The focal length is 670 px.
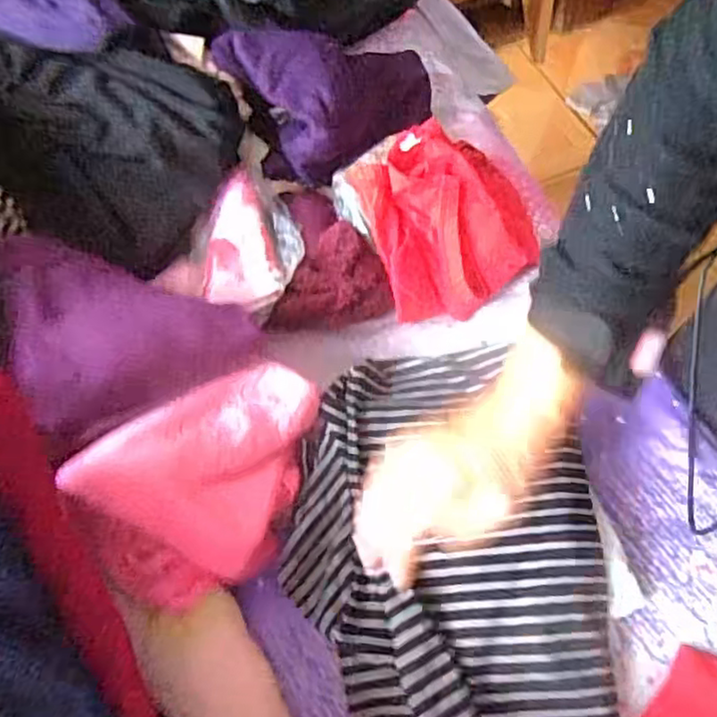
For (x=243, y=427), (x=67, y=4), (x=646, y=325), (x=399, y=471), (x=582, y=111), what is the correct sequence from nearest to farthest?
(x=646, y=325)
(x=399, y=471)
(x=243, y=427)
(x=67, y=4)
(x=582, y=111)

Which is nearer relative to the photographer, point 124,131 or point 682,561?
point 682,561

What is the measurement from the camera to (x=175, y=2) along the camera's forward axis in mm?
725

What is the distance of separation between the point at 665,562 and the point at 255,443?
35.6cm

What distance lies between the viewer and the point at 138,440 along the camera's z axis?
1.757 ft

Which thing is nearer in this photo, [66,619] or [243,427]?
[66,619]

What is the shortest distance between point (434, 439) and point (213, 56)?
0.494m

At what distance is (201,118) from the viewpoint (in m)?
0.663

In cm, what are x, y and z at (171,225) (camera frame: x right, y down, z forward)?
(-18.5, -13.5, 69.5)

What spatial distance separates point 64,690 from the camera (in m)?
0.390

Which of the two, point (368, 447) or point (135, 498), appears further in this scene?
point (368, 447)

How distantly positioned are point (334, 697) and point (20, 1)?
2.222ft

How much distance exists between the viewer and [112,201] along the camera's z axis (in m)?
0.691

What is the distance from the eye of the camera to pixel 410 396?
23.61 inches

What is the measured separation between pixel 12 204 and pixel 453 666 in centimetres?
58.1

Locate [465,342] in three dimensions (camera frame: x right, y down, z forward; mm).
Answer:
(111, -16, 674)

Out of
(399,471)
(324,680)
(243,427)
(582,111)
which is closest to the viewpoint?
(399,471)

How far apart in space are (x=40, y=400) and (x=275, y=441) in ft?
0.574

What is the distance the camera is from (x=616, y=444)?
60.8cm

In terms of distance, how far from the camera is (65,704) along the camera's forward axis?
1.266 ft

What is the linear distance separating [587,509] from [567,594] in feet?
0.226

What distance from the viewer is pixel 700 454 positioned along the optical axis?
0.591m

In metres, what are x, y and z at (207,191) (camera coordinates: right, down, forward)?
(-0.148, -0.168, 0.688)
